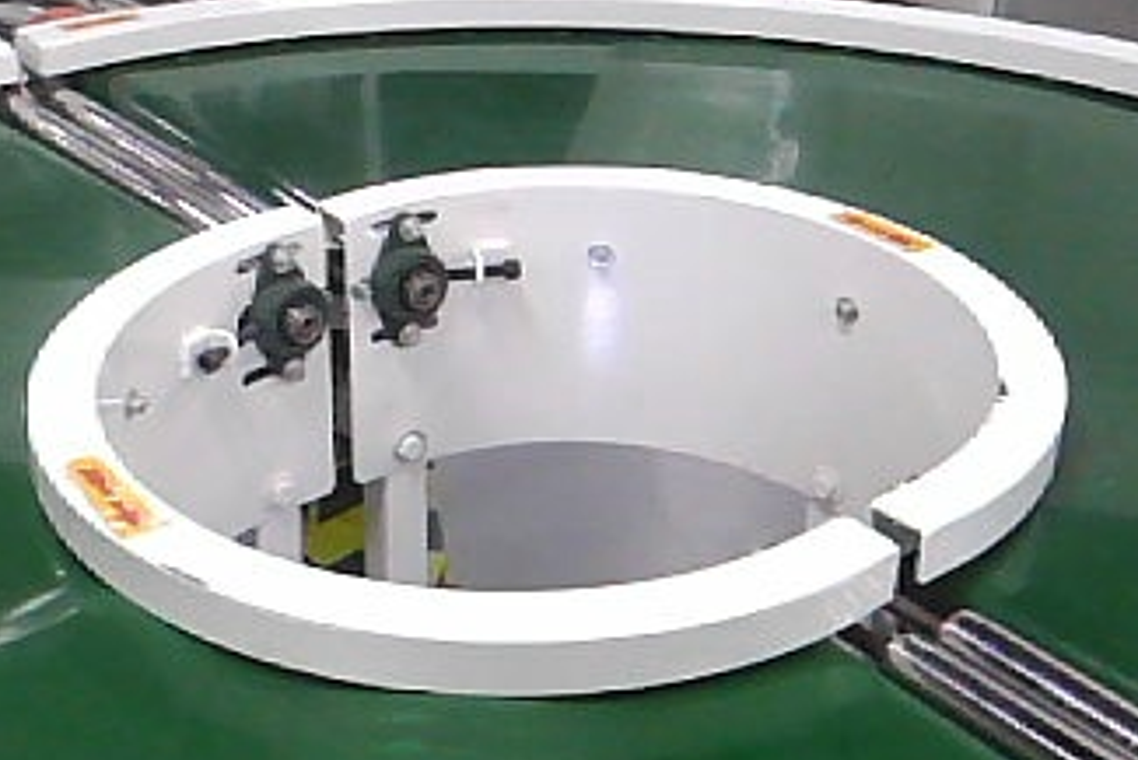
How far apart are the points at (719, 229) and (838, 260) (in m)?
0.101
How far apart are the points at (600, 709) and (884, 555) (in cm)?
17.2
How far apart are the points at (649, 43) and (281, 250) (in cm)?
69.0
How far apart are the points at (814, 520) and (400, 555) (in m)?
0.338
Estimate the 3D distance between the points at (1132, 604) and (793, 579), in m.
0.201
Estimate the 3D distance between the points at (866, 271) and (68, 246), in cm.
59.7
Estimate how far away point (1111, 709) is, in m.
0.835
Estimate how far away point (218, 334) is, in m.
1.202
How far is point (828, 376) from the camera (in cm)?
128.3
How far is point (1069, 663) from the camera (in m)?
0.872
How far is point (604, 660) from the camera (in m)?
0.808
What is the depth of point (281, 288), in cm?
122.4
